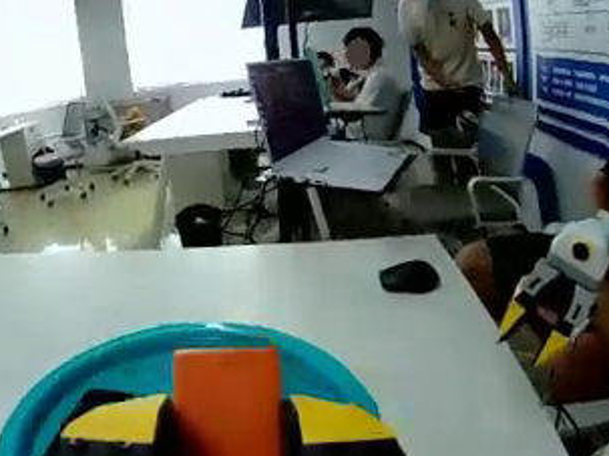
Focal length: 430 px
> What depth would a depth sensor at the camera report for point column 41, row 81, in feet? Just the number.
13.6
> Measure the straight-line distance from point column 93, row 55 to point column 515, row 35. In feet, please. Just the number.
14.1
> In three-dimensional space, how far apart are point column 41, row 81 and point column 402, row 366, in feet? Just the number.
17.2
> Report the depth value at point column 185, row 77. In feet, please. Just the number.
14.3
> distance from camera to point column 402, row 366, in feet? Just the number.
1.7
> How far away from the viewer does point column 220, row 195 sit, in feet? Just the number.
9.4
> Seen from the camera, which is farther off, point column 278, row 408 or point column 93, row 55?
point column 93, row 55
